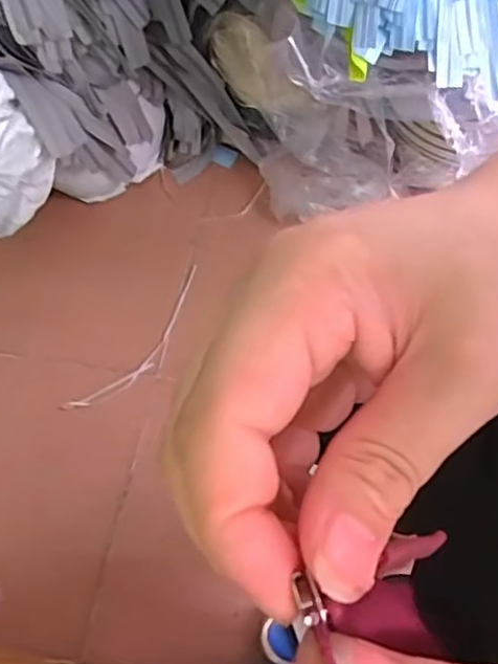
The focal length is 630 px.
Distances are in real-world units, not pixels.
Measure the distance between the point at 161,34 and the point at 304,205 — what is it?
0.347m

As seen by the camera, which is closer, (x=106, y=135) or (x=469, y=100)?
(x=469, y=100)

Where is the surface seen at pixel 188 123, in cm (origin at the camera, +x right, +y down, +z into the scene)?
(-8.9, -37.0, 116.7)

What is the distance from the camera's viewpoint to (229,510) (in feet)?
0.436

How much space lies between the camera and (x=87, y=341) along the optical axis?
1.146 metres

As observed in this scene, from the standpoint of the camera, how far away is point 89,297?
1.159m

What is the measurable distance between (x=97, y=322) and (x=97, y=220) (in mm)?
185

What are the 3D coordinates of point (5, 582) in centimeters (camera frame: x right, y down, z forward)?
(-35.1, 38.3, 105.2)

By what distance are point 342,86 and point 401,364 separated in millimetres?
726

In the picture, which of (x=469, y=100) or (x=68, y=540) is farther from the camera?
(x=68, y=540)

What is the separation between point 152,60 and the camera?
3.572ft

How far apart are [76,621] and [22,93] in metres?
0.779

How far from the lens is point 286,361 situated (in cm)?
13.8

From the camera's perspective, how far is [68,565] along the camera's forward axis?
1047 mm

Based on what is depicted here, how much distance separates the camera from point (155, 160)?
118.9 centimetres

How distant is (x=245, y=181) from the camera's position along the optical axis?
117.9 centimetres

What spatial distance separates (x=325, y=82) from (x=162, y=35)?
38.5 cm

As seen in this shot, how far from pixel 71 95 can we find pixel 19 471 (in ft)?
1.962

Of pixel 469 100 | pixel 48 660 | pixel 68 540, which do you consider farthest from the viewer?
pixel 68 540

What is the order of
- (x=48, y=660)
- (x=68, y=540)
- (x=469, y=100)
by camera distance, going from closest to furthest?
1. (x=469, y=100)
2. (x=48, y=660)
3. (x=68, y=540)

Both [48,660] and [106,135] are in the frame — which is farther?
[106,135]

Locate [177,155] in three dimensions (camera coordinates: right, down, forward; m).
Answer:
(-0.114, -0.324, 1.214)

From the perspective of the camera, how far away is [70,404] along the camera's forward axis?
3.683ft
